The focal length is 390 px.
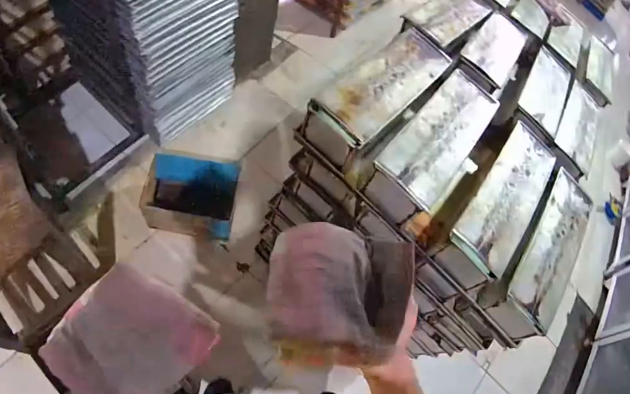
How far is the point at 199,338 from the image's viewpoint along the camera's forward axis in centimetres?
36.2

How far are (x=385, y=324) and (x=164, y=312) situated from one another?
0.236m

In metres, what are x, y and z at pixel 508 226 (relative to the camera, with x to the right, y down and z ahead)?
(0.399, 0.060, 0.732)

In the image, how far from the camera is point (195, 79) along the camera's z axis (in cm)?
147.9

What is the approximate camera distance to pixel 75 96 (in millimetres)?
1859

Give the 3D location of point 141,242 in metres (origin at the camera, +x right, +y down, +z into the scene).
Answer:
(-0.698, 0.192, 1.481)

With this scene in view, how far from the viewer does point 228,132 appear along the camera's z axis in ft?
6.251

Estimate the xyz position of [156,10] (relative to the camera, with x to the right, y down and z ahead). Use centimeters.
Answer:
(-48.2, -60.4, 108.4)

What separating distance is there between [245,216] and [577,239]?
49.76 inches

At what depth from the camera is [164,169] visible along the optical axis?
1511 mm

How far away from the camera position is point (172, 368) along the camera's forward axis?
0.357 metres

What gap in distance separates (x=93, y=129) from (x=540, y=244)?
1.952 meters

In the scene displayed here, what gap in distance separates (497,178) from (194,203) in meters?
1.113

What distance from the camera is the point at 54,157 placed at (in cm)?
162.2

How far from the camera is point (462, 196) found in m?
0.925

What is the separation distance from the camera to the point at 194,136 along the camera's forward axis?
1.846 meters
